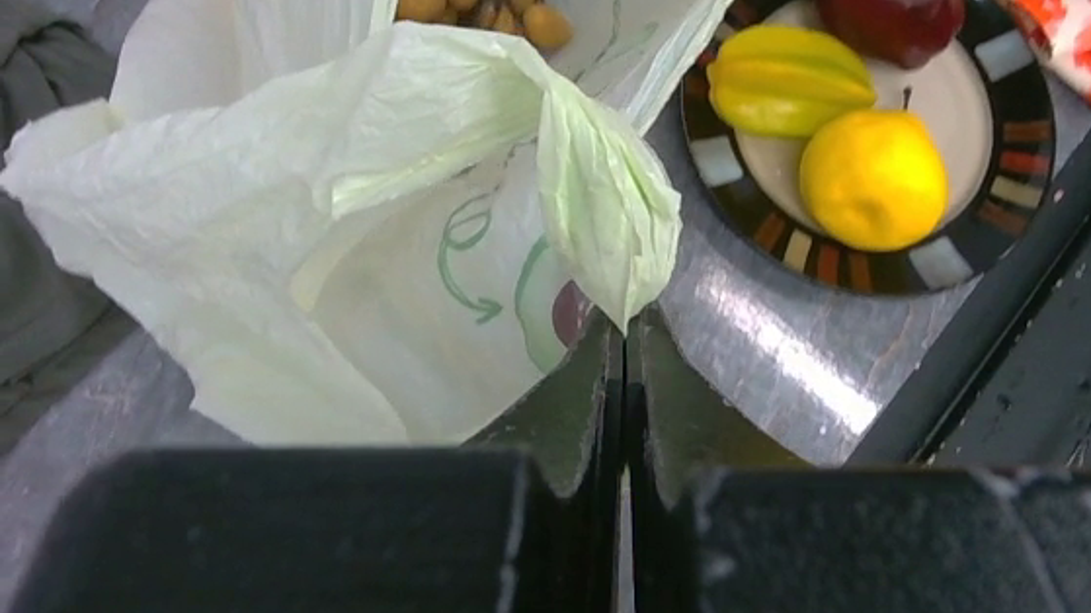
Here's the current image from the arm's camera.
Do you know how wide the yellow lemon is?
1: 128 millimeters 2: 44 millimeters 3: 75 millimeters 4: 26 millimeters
3: 75 millimeters
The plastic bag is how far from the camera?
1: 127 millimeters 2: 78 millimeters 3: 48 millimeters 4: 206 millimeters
4: 206 millimeters
